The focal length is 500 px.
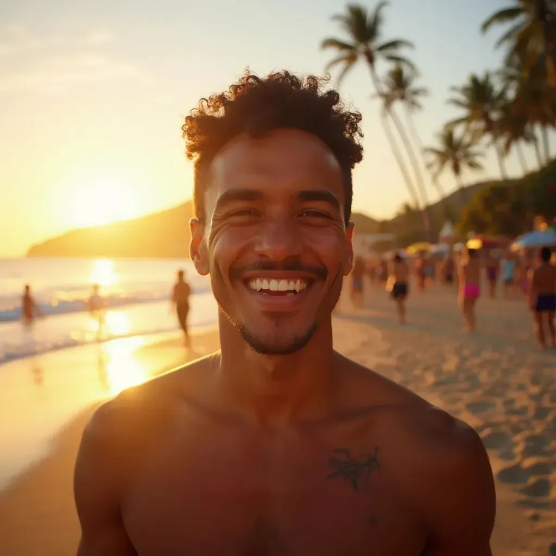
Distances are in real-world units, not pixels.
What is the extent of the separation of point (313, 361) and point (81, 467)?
875 mm

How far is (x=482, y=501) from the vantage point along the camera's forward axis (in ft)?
5.23

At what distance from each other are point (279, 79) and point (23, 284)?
173 feet

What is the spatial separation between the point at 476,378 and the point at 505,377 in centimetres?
37

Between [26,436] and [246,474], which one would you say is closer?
[246,474]

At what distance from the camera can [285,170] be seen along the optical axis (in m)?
1.65

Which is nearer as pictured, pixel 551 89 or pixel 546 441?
pixel 546 441

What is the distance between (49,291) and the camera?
39969 millimetres

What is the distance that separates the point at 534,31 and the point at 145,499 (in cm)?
3082

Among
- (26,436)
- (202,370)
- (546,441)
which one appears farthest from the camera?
(26,436)

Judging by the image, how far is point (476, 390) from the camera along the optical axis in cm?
586

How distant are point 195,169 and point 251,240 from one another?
481 millimetres

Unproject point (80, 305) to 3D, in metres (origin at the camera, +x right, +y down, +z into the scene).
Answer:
(-9.84, 1.37, 24.72)

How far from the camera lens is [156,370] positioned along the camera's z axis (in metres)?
8.68

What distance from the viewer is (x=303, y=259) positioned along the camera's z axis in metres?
1.59

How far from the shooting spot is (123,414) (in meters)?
1.80

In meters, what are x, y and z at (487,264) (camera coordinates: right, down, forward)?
(8.52, -0.56, 20.12)

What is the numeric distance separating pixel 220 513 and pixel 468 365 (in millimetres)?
6415

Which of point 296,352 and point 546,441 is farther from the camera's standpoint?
point 546,441

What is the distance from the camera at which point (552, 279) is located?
841cm

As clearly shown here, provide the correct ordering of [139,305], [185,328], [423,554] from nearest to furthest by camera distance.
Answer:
[423,554] < [185,328] < [139,305]

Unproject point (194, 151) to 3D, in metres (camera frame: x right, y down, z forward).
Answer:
(-0.31, -0.47, 1.86)

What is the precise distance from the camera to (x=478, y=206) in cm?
3809
